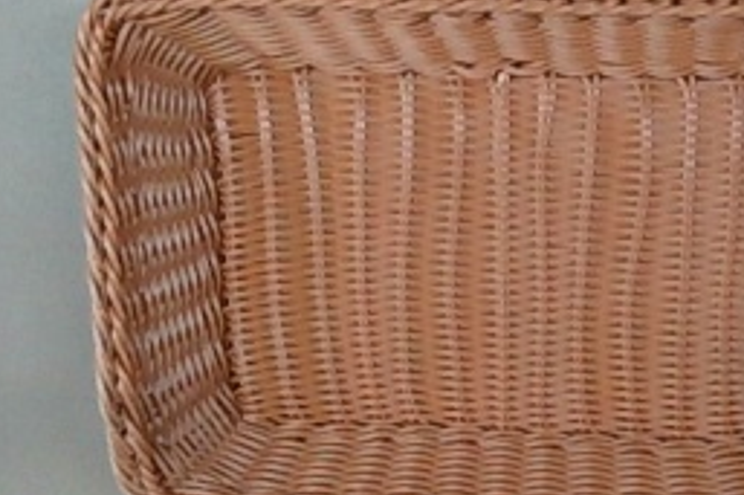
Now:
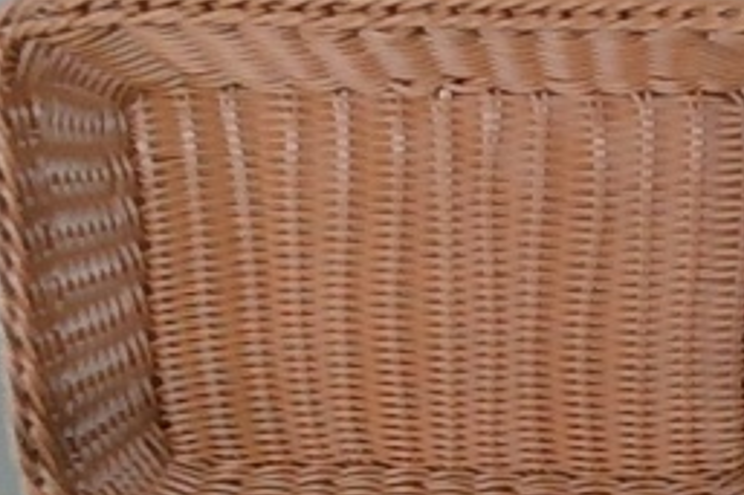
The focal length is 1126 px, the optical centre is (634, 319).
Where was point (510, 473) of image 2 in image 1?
[558, 432]
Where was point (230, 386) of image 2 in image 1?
[296, 349]
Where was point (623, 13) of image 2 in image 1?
[675, 0]
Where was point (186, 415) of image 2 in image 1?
[255, 376]
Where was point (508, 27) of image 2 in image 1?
[567, 13]
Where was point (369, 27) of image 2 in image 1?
[440, 11]
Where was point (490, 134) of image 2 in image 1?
[545, 114]
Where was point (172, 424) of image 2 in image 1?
[241, 384]
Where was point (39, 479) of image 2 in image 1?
[123, 430]
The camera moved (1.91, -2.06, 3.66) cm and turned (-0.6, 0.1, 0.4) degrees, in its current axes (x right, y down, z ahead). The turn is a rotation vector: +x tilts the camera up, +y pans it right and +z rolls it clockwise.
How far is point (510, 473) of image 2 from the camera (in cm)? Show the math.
Same point in image 1: (558, 432)
Lens distortion: small
Corrected for the turn = (558, 432) rotated by (0.6, -0.1, -0.4) degrees = (557, 421)
Shift in y = 421 - 473 = -52 px
Pixels from centre = 421 - 319 = 102 px
Depth = (focal length * move down - pixels from centre * move ahead) / shift = (1126 * (-2.06) - 102 * 3.66) / (-52) = (-2319.56 - 373.32) / (-52) = -2692.88 / (-52) = 51.8 cm
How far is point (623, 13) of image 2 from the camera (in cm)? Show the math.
Same point in image 1: (675, 0)
Lens distortion: small
Corrected for the turn = (675, 0) rotated by (0.6, -0.1, -0.4) degrees = (671, -13)
Shift in x = 671 - 623 = 48 px
Pixels from centre = 671 - 634 = 37 px
Depth = (focal length * move right - pixels from centre * move ahead) / shift = (1126 * 1.91 - 37 * 3.66) / 48 = (2150.66 - 135.42) / 48 = 2015.24 / 48 = 42.0 cm
